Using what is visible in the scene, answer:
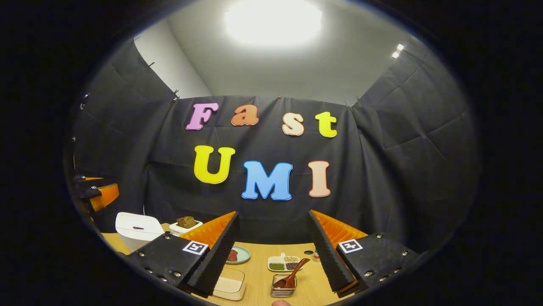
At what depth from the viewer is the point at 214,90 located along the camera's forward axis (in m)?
2.466

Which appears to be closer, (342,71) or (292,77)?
(342,71)

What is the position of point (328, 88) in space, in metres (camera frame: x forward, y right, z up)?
(2.144, 1.069, 1.423)

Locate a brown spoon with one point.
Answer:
(285, 284)

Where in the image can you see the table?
(258, 293)

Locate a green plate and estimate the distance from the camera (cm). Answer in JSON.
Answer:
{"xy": [238, 255], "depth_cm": 50.8}

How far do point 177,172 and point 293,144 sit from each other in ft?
3.235

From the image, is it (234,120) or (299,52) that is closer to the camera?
(234,120)

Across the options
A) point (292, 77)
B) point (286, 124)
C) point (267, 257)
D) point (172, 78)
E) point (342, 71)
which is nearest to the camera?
point (267, 257)

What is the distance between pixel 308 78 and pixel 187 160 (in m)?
2.327

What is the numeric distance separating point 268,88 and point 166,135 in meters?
2.134

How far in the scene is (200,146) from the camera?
0.982 metres

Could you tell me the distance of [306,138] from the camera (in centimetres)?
107.8

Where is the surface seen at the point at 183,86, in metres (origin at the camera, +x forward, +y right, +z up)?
(1.645, -1.500, 1.305)

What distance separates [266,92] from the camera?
252.3 cm

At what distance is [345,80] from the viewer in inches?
71.97

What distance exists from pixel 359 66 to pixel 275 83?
5.301 feet

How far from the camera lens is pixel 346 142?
103.4 cm

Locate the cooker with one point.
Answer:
(135, 229)

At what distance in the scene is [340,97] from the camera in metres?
2.303

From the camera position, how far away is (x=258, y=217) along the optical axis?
34.15 inches
